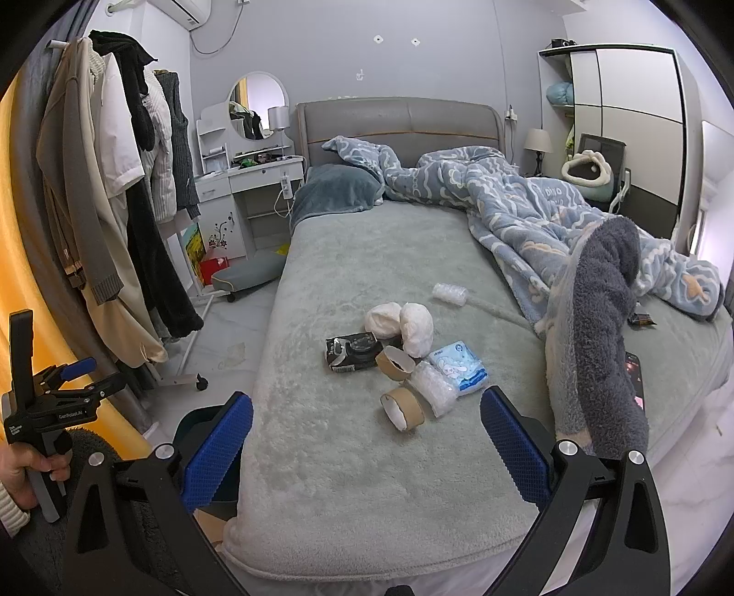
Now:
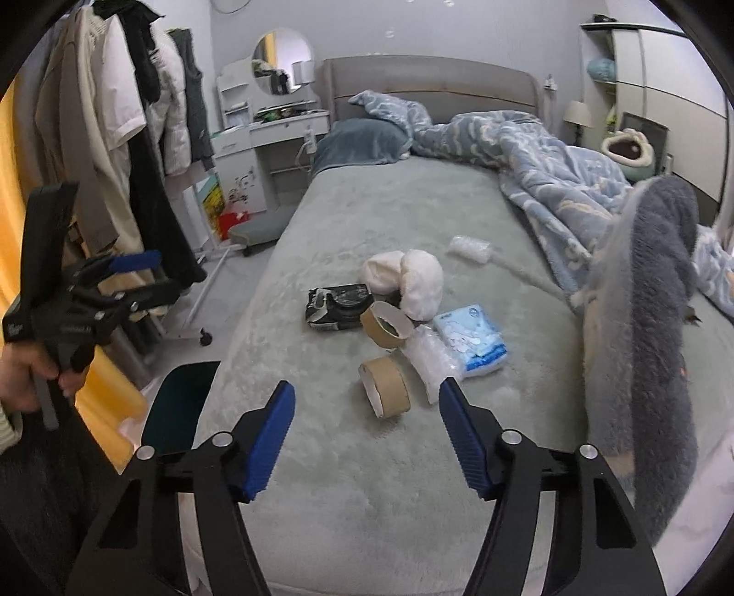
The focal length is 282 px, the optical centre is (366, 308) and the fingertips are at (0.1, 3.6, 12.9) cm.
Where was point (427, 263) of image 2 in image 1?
[422, 314]
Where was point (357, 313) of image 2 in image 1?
[370, 357]
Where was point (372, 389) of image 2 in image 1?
[395, 411]
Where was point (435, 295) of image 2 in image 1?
[428, 337]
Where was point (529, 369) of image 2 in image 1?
[505, 385]
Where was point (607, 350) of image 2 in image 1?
[559, 364]
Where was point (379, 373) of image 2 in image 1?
[400, 399]
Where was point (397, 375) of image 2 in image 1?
[413, 400]
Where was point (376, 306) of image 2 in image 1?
[387, 350]
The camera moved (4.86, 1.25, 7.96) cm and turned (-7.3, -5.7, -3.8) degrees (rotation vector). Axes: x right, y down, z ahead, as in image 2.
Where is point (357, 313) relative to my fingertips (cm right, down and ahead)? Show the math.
Same point in image 1: (370, 357)
Lens distortion: small
Corrected for the turn = (370, 357) rotated by (7.3, 5.7, 3.8) degrees = (396, 322)
Shift in x = 396 - 357 = 39 px
Pixels from centre = 396 - 366 = 30 px
Depth = (focal length * move right - pixels from centre * move ahead) / shift = (282 * 4.86 - 30 * 7.96) / 39 = (1370.52 - 238.8) / 39 = 1131.72 / 39 = 29.0 cm
Right of the camera = (x - centre x) * depth / focal length = (357 - 366) * 29.0 / 282 = -0.9 cm
Down from the camera = (y - centre y) * depth / focal length = (313 - 308) * 29.0 / 282 = 0.5 cm
Offset = (right, down, depth) - fingertips = (-0.9, 0.5, 29.0) - (0.1, 3.6, 12.9) = (-1.0, -3.1, 16.1) cm
Between the fingers? no
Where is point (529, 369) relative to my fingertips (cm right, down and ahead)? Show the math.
Same point in image 1: (505, 385)
Lens distortion: too large to triangulate
Depth: about 23.8 cm
Right of the camera: about 15.9 cm
Down from the camera: about 5.9 cm
Offset = (right, down, depth) - fingertips = (15.9, 5.9, 23.8) - (0.1, 3.6, 12.9) = (15.8, 2.3, 10.9) cm
Between the fingers? no
